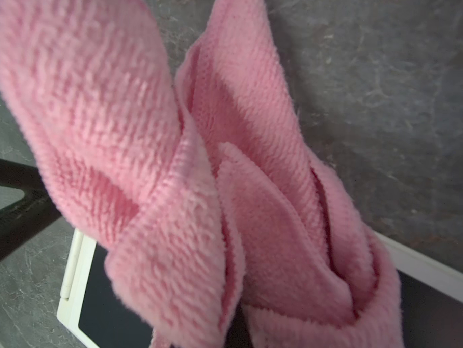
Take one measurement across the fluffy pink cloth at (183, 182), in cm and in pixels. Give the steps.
Actual span ~ 7.9 cm
Endpoints: (83, 230), (299, 127)
Span in pixels = sqrt((299 - 83)**2 + (230 - 127)**2) = 239 px
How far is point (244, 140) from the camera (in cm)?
9.1
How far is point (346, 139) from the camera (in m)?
0.09
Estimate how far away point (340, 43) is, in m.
0.09
